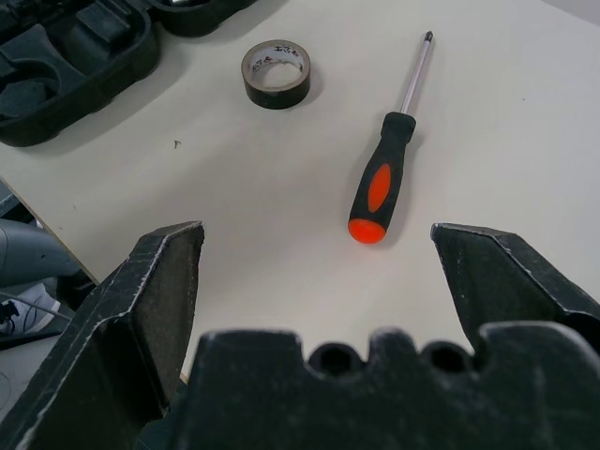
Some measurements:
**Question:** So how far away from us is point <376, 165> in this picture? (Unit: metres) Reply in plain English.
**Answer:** The image puts point <376, 165> at a depth of 0.228 metres.

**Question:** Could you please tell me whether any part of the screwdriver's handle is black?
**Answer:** Yes, part of it is black.

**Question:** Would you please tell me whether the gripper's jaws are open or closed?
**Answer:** They are open.

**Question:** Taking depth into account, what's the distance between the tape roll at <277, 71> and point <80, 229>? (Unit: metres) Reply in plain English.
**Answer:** A string stretched from the tape roll at <277, 71> to point <80, 229> would measure 0.178 metres.

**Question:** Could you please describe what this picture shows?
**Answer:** A gripper's dark jaws are over a pale tabletop that holds a black and orange screwdriver, a roll of tape and part of a black molded case.

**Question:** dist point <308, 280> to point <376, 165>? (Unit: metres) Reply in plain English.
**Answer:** In the real scene, point <308, 280> and point <376, 165> are separated by 0.081 metres, point to point.

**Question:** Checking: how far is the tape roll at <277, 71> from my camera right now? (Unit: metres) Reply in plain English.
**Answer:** The tape roll at <277, 71> is at a depth of 0.283 metres.

